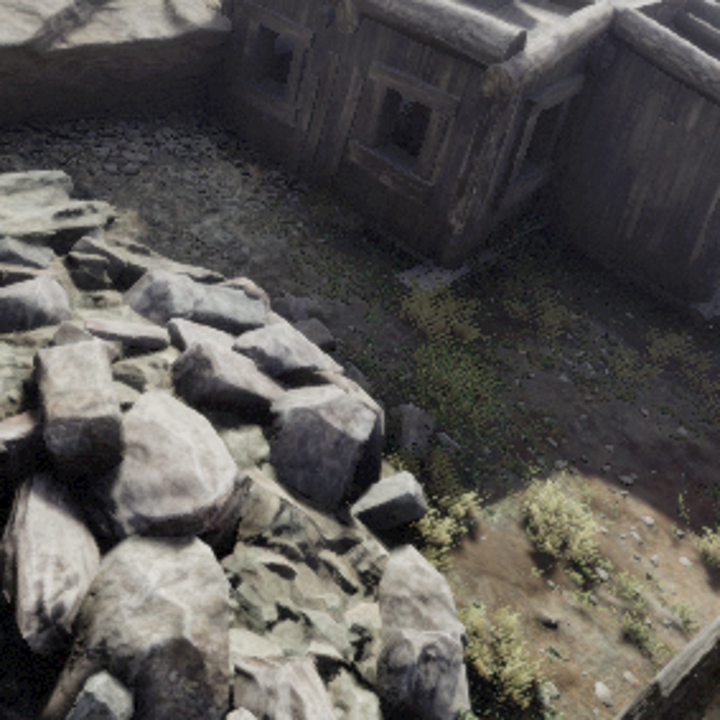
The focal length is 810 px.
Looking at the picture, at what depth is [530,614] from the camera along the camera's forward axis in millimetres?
7221

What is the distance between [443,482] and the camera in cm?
797

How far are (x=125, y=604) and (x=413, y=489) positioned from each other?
2.75 metres

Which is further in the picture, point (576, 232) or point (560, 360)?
point (576, 232)

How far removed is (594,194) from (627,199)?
454 mm

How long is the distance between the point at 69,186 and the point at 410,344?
449 centimetres

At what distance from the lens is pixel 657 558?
821 cm

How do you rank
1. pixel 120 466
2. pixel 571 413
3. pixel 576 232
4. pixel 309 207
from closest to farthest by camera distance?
pixel 120 466, pixel 571 413, pixel 309 207, pixel 576 232

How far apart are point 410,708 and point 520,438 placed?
3.57 m

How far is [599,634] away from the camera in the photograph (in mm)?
7338

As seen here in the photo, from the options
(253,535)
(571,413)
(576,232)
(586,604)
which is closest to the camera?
(253,535)

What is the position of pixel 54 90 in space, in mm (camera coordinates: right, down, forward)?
(-4159, -3638, 10187)

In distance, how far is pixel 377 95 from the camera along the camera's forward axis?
1005 centimetres

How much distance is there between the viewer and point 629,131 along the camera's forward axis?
10743 mm

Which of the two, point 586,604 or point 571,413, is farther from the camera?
point 571,413

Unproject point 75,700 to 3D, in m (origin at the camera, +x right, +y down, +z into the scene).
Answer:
(-1.59, 1.81, 4.79)

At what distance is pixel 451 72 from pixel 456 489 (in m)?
4.72

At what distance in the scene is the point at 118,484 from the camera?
18.6 ft

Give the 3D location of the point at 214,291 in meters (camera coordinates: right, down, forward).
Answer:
(-1.45, -0.70, 7.96)

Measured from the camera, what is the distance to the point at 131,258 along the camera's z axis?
8543mm

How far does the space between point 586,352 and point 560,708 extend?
14.6 ft

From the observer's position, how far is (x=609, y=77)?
10.6 meters

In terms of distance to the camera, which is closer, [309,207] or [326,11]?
[326,11]
